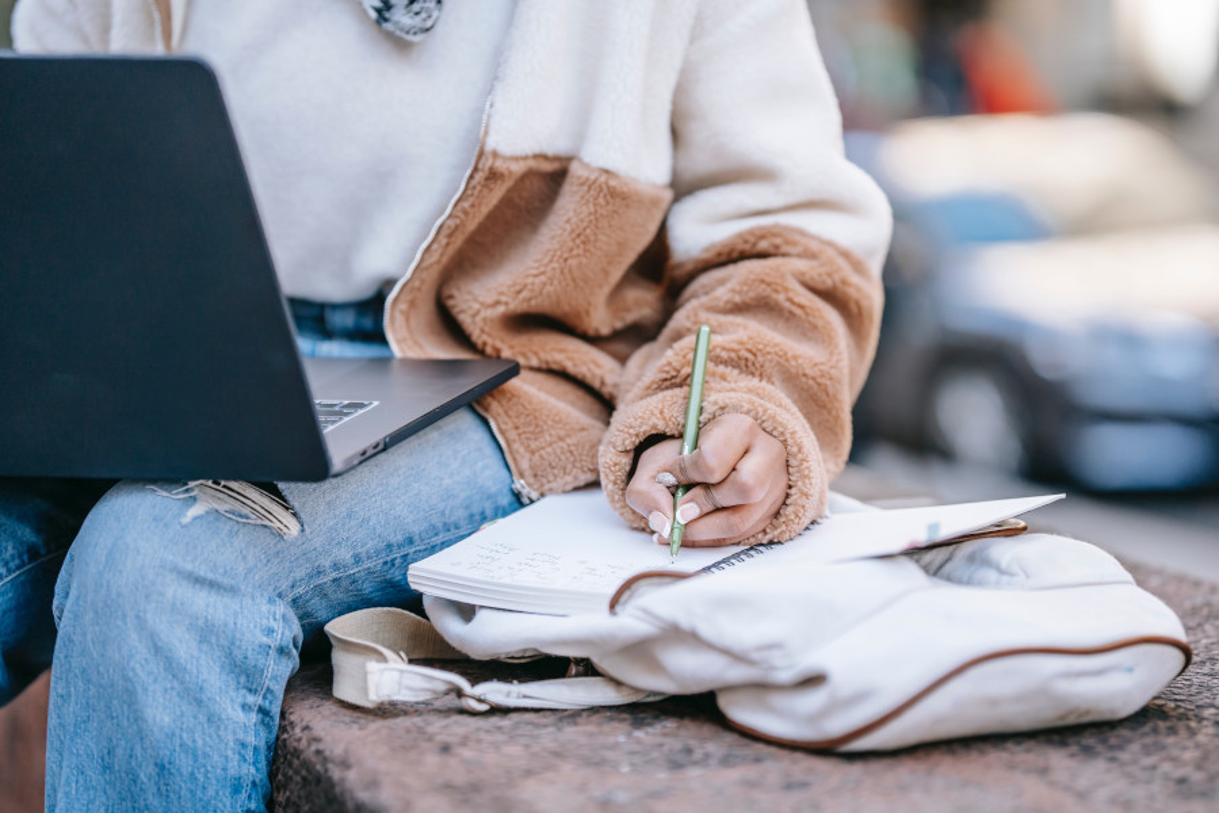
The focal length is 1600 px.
Question: From this vantage point, how far off is the notebook page at (554, 552)?
Answer: The notebook page at (554, 552) sits about 93.7cm away.

Question: The backpack strap is how far from the camera?
Answer: The camera is 88.2cm from the backpack strap.

Question: Tell me the distance between the spot at (258, 119) and the notebook at (612, 554).
Answer: roughly 41.3cm

Question: How far is the backpack strap at (404, 680) away from the notebook page at (554, 552)?
Answer: Somewhere around 11.8cm.

Question: Estimate, in the real 3D scene, the distance from the pencil at (691, 426) to the spot at (281, 191).
Answer: Best guess: 36.1cm.

Question: closest to cam between the spot at (305, 189) and the pencil?
Answer: The pencil is in front.

Question: Which one's further back, the spot at (281, 191) or the notebook at (612, 554)?
Answer: The spot at (281, 191) lies farther out.

Question: distance from camera to the spot at (404, 300)?
Answer: 109.4cm from the camera.

